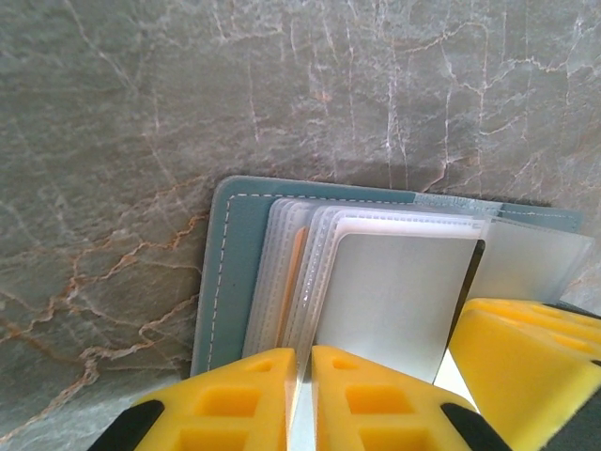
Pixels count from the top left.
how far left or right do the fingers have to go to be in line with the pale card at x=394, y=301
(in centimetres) right by 2.6 centimetres
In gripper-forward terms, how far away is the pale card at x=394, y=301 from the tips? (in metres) 0.015 metres
